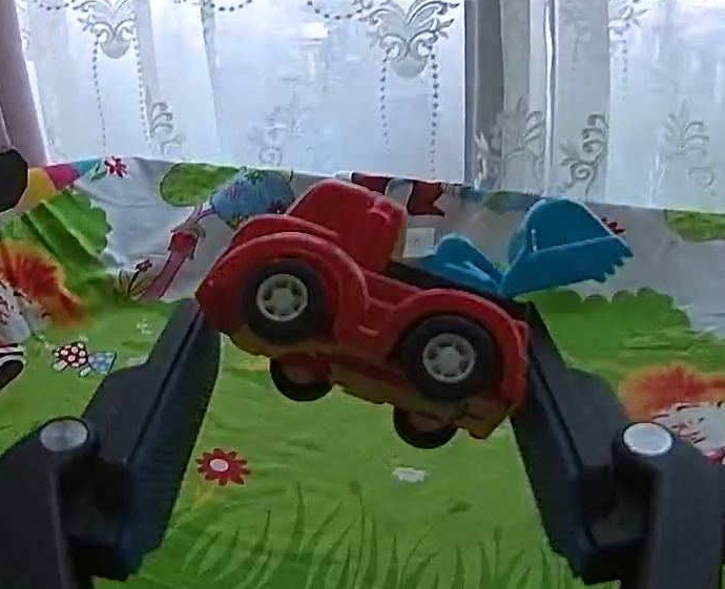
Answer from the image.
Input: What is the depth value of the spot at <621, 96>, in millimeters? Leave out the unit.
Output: 620
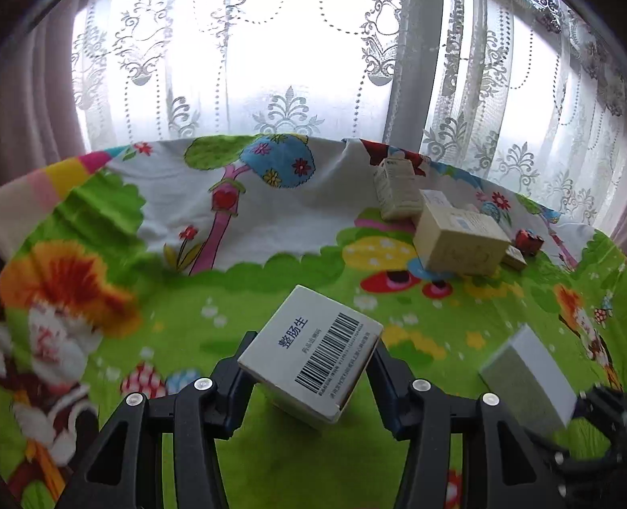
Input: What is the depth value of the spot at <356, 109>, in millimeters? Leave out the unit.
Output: 359
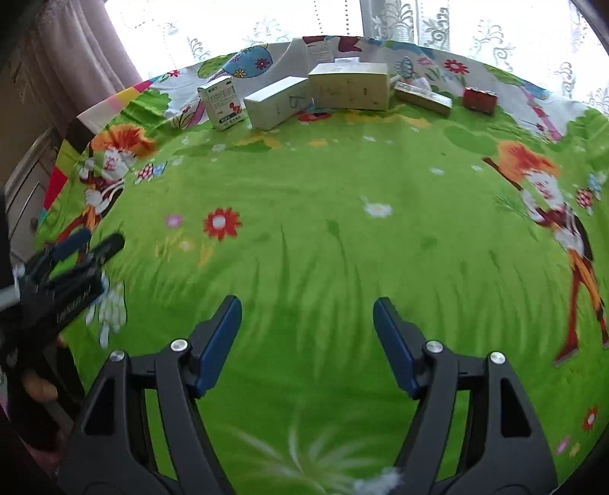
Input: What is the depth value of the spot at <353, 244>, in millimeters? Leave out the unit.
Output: 155
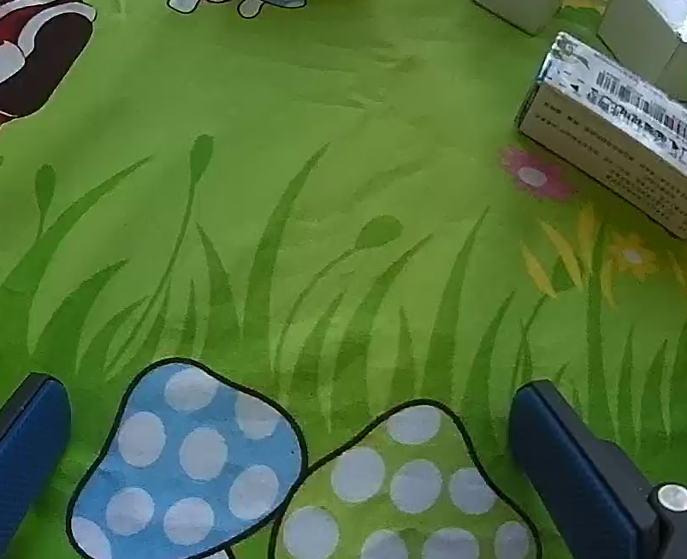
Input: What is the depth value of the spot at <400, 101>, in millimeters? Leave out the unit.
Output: 162
